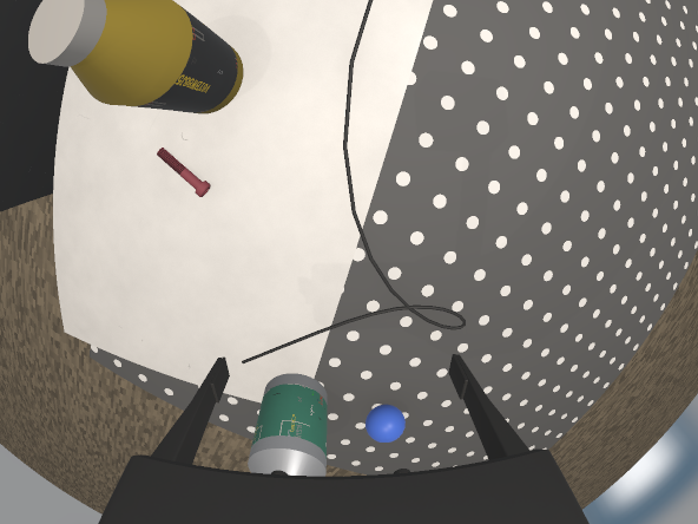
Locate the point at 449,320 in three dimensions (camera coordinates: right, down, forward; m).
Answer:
(0.090, 0.052, 0.282)

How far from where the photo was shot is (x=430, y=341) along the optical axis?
290mm

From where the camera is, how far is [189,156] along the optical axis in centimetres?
22.1

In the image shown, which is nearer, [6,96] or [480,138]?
[480,138]

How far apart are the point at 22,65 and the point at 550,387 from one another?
34.06 inches

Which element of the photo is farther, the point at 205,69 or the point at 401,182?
the point at 401,182

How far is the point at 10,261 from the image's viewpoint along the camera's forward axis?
1.151m

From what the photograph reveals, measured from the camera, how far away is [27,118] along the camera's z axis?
32.6 centimetres

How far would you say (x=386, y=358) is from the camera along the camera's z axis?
29.4cm

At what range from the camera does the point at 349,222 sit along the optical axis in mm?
246

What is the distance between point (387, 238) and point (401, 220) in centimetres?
1.8

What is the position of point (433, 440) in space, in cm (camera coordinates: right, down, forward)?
(10.1, 21.3, 34.6)

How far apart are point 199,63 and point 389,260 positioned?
19.2 cm

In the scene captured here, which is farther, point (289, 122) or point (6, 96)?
point (6, 96)

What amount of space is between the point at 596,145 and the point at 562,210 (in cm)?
7.1

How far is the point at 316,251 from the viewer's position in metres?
0.254

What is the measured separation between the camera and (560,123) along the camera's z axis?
221 millimetres
